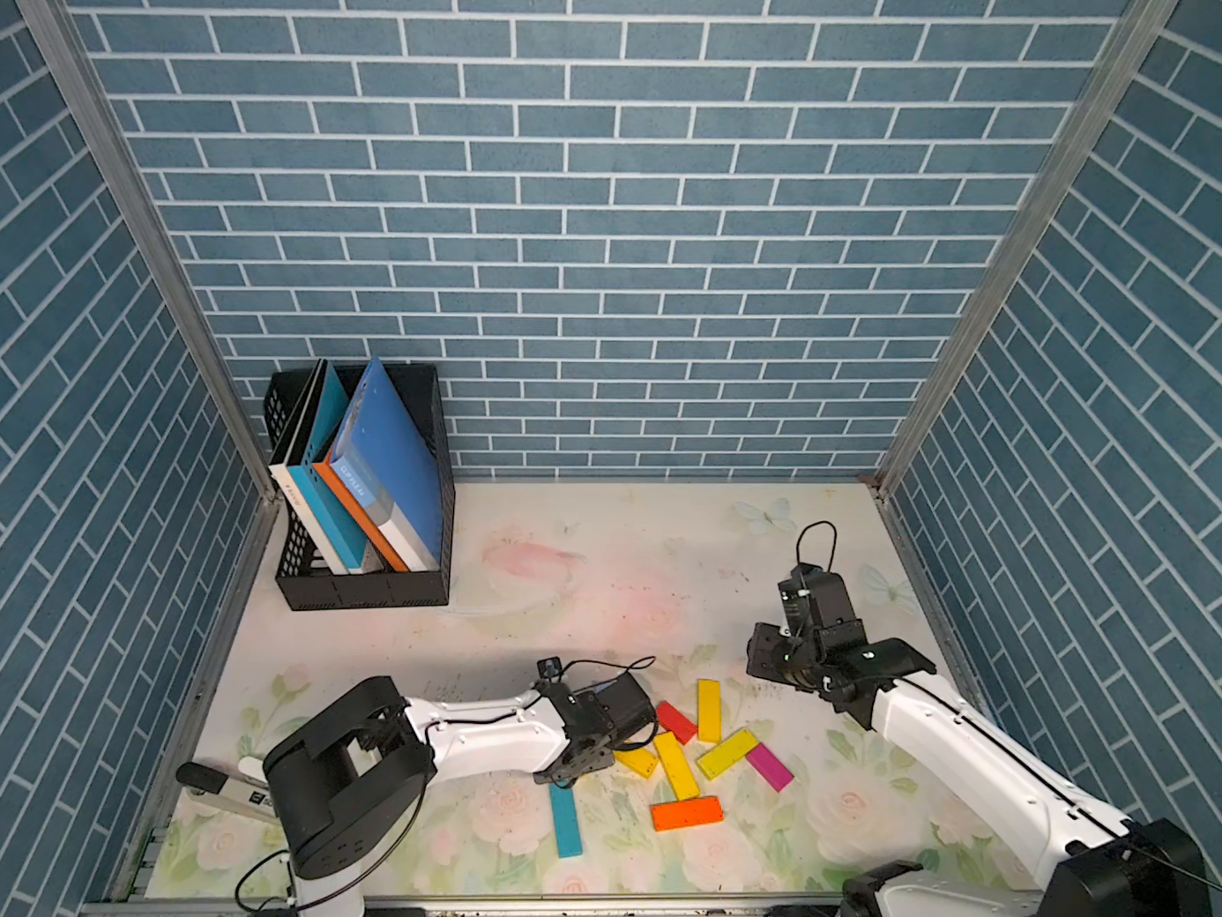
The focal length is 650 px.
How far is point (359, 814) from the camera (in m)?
0.454
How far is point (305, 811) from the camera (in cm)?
46.6
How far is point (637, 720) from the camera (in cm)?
71.8
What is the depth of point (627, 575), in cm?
110.3
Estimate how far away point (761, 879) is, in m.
0.805
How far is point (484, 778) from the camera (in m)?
0.883
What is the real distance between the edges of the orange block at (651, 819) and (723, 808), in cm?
9.5
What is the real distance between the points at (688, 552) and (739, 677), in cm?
24.6
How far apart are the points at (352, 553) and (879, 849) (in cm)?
81.6
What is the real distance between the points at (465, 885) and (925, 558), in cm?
95.6
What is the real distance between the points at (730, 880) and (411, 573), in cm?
60.6
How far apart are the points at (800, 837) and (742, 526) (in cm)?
53.2
